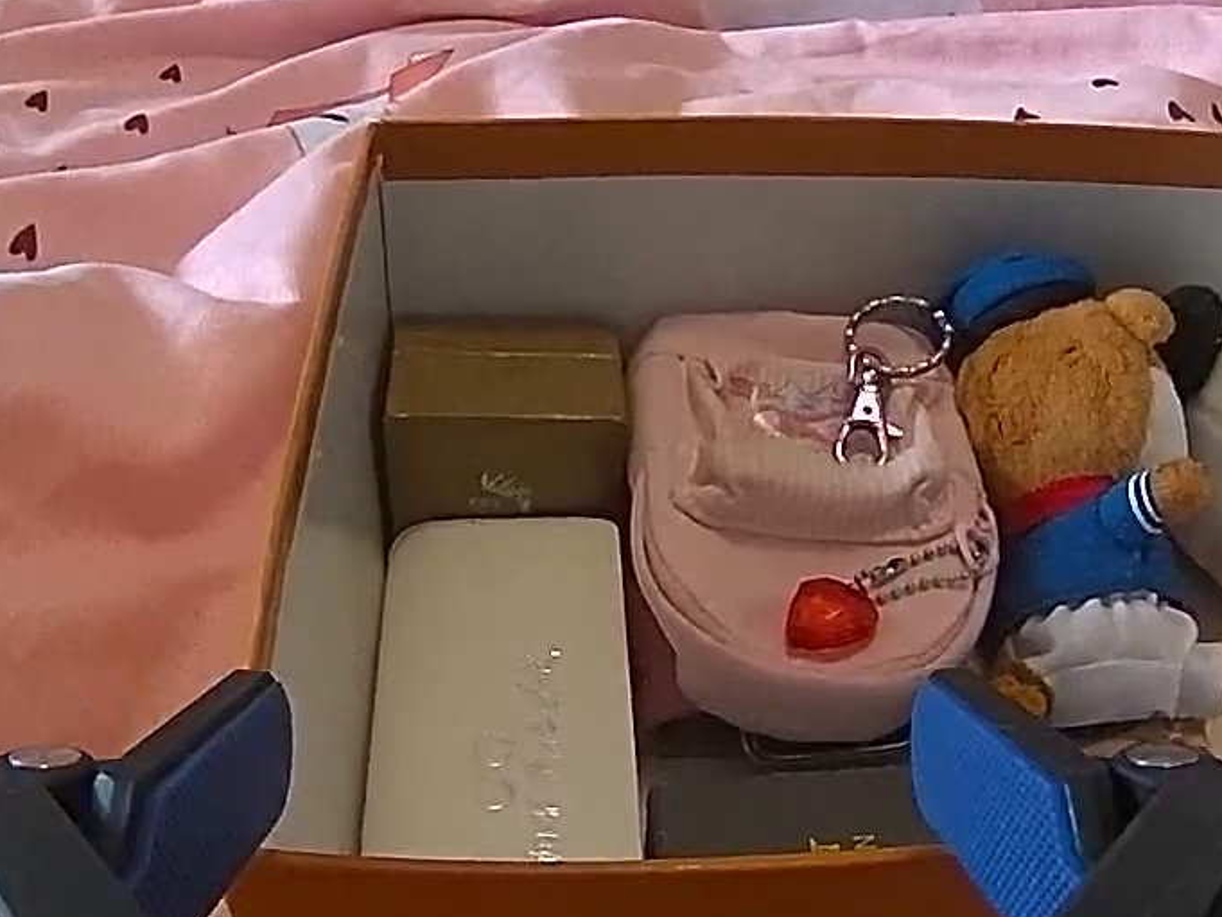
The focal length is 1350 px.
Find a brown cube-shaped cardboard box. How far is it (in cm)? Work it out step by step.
Pixel: (501, 411)
Endpoints: (505, 322), (505, 514)
Apparent size = 514 - 322 = 192 px
Real size ~ 5.0 cm
Depth = focal length * real size / apparent size = 1350 * 5.0 / 192 = 35.2 cm
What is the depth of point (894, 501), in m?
0.300
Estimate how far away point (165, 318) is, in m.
0.365
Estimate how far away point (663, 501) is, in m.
0.303
